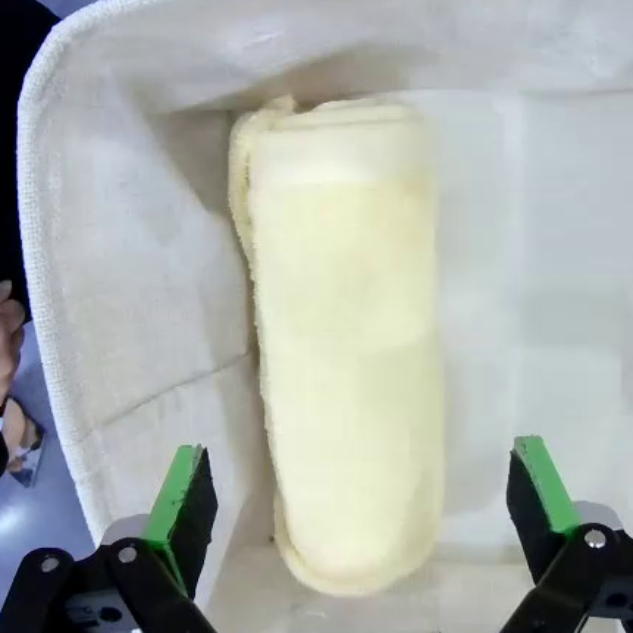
Find the true width of the yellow towel at column 332, row 194. -> Around 2.7 inches.
Give me the depth of the yellow towel at column 332, row 194. -> Around 6.9 inches.
